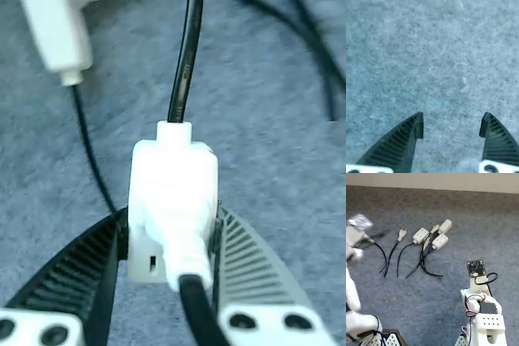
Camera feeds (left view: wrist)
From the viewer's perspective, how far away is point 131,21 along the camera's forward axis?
0.18 metres

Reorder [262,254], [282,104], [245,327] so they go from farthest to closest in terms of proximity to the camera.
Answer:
[282,104] > [262,254] > [245,327]

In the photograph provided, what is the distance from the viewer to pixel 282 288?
0.283 ft

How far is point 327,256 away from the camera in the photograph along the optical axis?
0.646 feet

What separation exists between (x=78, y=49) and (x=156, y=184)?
94 mm

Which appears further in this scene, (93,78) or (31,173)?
(31,173)

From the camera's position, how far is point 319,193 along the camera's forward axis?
187 mm

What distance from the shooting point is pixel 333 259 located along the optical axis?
197mm

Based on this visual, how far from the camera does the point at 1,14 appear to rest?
0.19 meters

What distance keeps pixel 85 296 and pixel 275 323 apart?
0.05 m

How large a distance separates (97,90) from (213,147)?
0.253ft

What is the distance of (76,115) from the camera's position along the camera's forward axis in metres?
0.20

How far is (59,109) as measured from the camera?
7.92 inches

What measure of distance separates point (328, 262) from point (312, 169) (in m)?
0.06

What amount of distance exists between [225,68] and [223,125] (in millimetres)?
31

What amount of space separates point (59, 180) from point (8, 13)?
0.11 meters

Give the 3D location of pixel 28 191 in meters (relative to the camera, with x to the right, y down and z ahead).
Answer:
(-0.100, 0.013, 0.222)

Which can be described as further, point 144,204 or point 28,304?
point 144,204

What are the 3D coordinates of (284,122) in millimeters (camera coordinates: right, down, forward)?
(60, -28, 180)

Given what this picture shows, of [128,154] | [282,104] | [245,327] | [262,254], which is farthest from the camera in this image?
[128,154]

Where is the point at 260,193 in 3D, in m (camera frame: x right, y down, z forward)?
(0.051, 0.012, 0.193)

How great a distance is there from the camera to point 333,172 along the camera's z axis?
183 mm

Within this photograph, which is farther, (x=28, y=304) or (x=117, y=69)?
(x=117, y=69)
